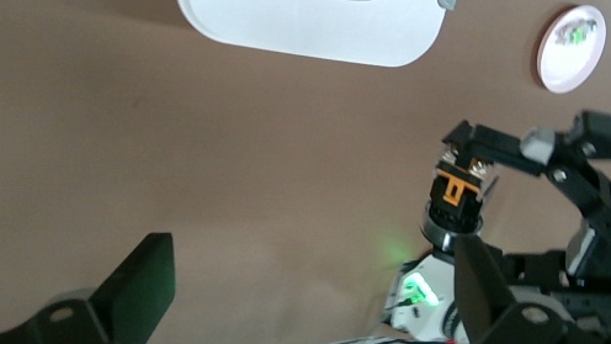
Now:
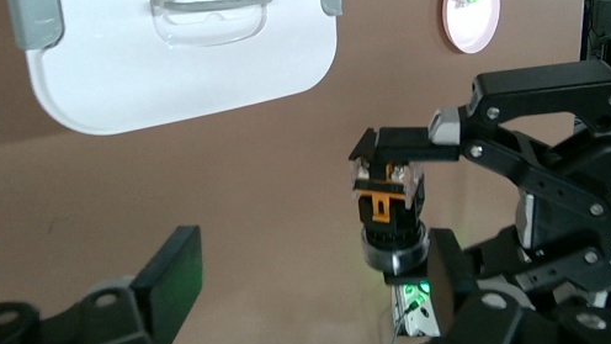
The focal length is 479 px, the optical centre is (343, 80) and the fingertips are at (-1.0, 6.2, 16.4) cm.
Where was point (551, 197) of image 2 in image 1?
out of view
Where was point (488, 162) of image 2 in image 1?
[566, 189]
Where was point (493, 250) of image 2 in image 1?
[536, 265]
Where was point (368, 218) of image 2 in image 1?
[439, 196]
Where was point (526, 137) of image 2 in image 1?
[607, 180]
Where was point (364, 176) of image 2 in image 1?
[448, 160]
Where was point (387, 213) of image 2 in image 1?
[457, 197]
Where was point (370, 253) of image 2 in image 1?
[427, 224]
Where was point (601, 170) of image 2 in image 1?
out of view
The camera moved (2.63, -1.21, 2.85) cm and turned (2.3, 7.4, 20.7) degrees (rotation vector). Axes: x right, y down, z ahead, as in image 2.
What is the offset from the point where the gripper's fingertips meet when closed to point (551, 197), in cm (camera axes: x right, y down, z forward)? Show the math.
Same point in image 1: out of view, so can't triangulate
Depth ≈ 20.6 cm
Right of the camera = (x - centre x) × depth / focal length = (551 - 343) × 20.6 / 479 = 8.9 cm
Down from the camera = (y - centre y) × depth / focal length = (197 - 80) × 20.6 / 479 = 5.0 cm
Offset = (right, down, depth) - fingertips = (8.9, 5.0, 20.6) - (-1.0, 6.2, 16.4) = (9.9, -1.2, 4.2) cm
Would the fingertips close on that exact spot? no
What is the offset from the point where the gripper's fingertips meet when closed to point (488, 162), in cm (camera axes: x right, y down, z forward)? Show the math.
Same point in image 1: (566, 189)
Lens distortion: small
Without the rotation = (566, 189) rotated by (-2.3, -7.4, -20.7) degrees = (523, 131)
Shift in x = 523 - 488 = 35 px
Pixels from centre = 523 - 343 = 180 px
Depth = (focal length × move right - pixels from centre × move ahead) / shift = (479 × 2.63 - 180 × 2.85) / 35 = (1259.77 - 513) / 35 = 746.77 / 35 = 21.3 cm
Right of the camera = (x - centre x) × depth / focal length = (488 - 343) × 21.3 / 479 = 6.4 cm
Down from the camera = (y - centre y) × depth / focal length = (162 - 80) × 21.3 / 479 = 3.6 cm
Offset = (right, down, depth) - fingertips = (6.4, 3.6, 21.3) - (-1.0, 6.2, 16.4) = (7.4, -2.6, 4.9) cm
Would the fingertips close on that exact spot? no
